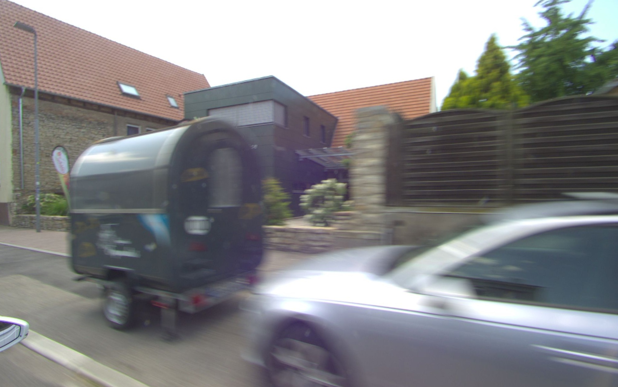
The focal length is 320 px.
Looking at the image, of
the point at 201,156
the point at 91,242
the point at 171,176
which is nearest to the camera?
the point at 171,176

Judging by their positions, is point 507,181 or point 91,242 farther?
point 507,181

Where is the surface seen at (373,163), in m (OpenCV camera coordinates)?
(1.35, -0.61, 6.64)

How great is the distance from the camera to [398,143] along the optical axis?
648 centimetres

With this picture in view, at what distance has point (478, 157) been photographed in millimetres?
5832

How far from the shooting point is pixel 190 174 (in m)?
3.40

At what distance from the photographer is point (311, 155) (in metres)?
19.1

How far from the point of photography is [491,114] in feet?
18.9

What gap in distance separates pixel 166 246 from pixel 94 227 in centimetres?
142

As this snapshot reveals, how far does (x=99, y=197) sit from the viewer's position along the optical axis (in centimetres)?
377

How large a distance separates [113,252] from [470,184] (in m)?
5.77

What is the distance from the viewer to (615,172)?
5022 millimetres

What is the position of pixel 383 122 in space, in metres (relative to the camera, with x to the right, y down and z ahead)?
(1.55, -1.41, 6.62)

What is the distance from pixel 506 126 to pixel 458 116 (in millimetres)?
822

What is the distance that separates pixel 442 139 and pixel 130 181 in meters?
5.29

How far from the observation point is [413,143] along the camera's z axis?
20.8 ft

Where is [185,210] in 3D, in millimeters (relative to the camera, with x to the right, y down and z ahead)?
(-1304, 167, 3357)

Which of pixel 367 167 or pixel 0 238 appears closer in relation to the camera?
pixel 367 167

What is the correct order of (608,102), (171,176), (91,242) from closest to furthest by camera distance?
1. (171,176)
2. (91,242)
3. (608,102)

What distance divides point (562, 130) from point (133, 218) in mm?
6549

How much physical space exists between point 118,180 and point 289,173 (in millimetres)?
14656

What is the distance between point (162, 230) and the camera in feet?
10.7

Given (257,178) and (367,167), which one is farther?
(367,167)
